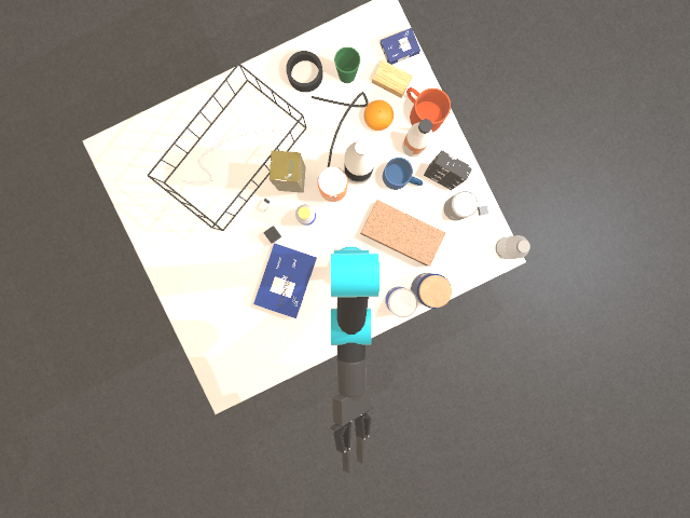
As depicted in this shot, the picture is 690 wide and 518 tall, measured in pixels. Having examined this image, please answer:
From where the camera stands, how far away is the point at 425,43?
2.290 m

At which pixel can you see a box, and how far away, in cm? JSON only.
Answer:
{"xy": [447, 171], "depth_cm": 134.8}

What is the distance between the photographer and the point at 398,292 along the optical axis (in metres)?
1.416

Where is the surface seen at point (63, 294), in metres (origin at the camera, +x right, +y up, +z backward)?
(-1.133, -0.141, -2.276)

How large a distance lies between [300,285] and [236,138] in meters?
0.430

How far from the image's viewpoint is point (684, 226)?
2.289 metres

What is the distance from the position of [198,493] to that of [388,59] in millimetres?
1800

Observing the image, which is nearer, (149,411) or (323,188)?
(323,188)

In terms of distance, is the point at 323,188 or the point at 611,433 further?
the point at 611,433

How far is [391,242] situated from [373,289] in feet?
1.620

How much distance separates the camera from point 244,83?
1.523 metres

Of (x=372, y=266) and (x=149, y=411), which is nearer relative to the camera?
(x=372, y=266)

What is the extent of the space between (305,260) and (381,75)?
52.9 cm

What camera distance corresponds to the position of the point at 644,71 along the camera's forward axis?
7.523ft

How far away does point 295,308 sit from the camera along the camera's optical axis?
1.500 m

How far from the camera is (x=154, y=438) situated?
89.50 inches

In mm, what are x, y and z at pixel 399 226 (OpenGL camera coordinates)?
(141, 85, -1471)

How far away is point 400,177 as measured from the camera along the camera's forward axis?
5.002ft
